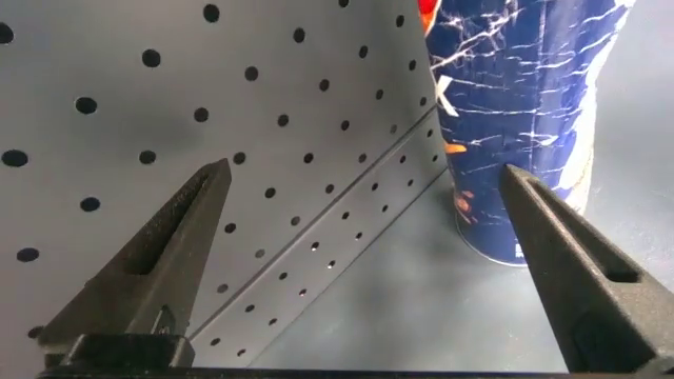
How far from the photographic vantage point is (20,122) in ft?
0.32

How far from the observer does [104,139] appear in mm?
111

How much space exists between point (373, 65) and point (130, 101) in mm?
104

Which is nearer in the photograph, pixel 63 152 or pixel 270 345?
pixel 63 152

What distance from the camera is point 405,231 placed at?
221 millimetres

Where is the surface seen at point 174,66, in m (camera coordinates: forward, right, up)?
(0.114, -0.054, 0.043)

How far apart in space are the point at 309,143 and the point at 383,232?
0.09 metres

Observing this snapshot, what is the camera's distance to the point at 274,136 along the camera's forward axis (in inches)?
5.86

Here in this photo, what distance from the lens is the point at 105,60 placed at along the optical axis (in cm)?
10.2

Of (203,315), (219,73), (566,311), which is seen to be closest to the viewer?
(566,311)

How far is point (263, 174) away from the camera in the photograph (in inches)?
6.07

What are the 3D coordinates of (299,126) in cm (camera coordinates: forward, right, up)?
(15.4, -1.6, 3.1)

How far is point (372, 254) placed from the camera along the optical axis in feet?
0.72

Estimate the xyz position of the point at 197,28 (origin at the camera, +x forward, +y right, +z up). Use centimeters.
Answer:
(11.2, -4.6, 5.5)

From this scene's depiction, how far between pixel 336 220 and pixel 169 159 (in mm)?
97

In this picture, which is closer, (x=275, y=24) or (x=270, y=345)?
(x=275, y=24)

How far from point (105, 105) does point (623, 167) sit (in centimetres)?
25.7

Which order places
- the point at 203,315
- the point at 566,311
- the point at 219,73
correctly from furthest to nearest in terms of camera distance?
1. the point at 203,315
2. the point at 219,73
3. the point at 566,311

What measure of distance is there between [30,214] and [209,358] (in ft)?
0.38

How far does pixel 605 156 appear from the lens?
0.21 meters

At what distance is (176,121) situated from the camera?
0.12 metres

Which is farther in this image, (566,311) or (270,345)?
(270,345)

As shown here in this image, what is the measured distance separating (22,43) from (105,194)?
49mm
